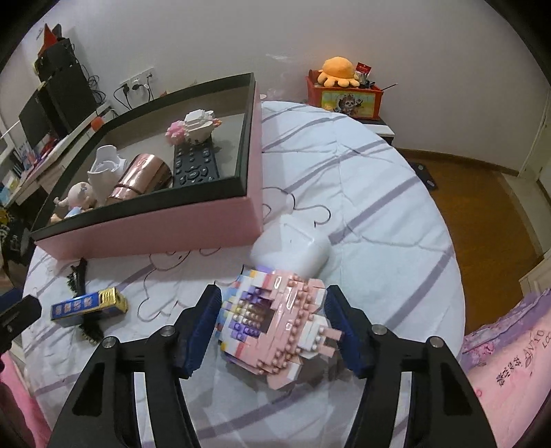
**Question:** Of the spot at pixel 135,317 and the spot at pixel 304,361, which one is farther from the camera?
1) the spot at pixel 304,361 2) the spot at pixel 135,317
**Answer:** 2)

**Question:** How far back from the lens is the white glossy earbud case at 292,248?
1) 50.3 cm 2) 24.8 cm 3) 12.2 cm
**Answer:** 3)

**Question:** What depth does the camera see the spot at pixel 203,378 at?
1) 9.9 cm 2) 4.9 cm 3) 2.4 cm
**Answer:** 1)

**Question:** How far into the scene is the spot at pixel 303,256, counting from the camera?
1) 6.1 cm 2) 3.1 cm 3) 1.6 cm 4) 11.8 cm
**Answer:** 4)

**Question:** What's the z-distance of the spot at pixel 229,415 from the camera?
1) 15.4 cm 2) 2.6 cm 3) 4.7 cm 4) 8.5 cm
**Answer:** 4)

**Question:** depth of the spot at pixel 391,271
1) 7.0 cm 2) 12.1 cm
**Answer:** 2)

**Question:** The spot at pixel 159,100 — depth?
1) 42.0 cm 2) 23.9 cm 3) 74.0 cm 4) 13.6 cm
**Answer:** 2)

